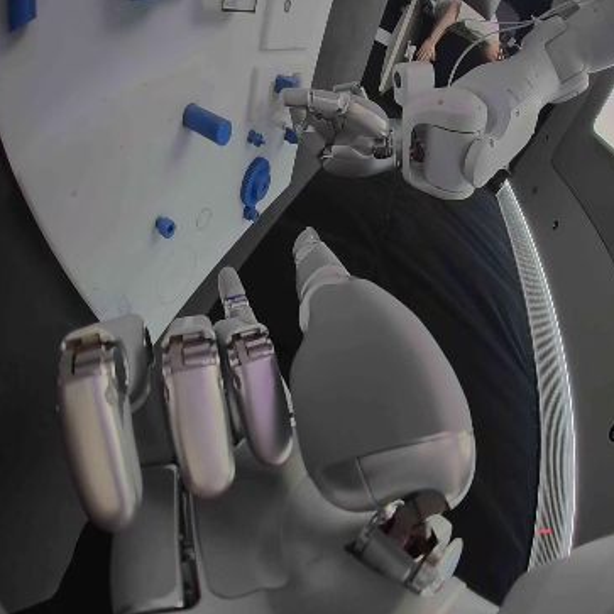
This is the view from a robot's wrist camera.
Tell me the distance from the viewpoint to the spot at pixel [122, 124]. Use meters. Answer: 0.091 m
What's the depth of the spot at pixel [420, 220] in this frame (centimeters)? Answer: 128.5 cm
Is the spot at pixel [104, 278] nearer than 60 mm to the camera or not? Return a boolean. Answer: false
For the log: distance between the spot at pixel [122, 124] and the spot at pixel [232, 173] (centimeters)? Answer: 16.4 cm
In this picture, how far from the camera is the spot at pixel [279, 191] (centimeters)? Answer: 42.5 cm
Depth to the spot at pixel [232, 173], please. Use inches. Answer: 9.7 in
